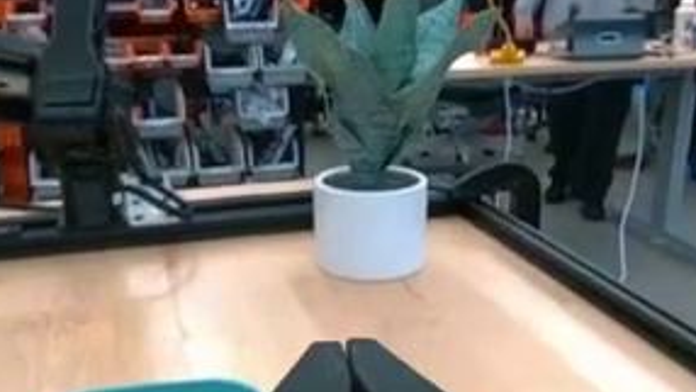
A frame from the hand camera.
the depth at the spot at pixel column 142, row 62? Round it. The z-distance from the camera to the spot at pixel column 142, row 62 is 207cm.
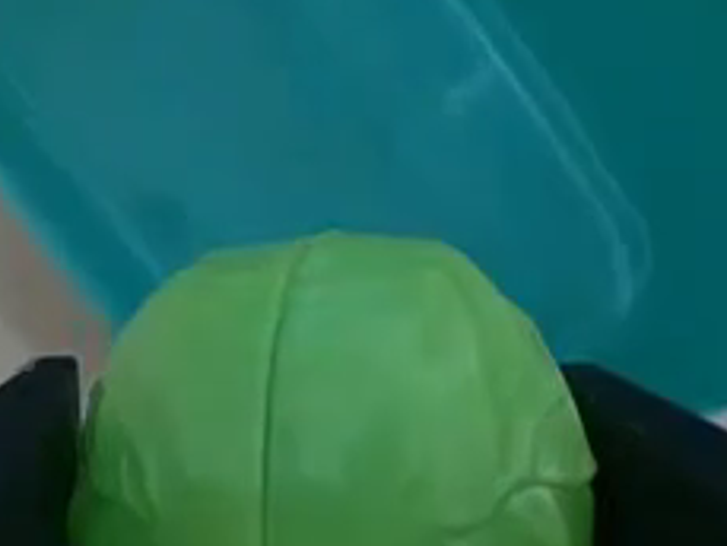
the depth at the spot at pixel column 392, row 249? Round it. The z-distance from the camera to the spot at pixel column 392, row 249 is 10cm.
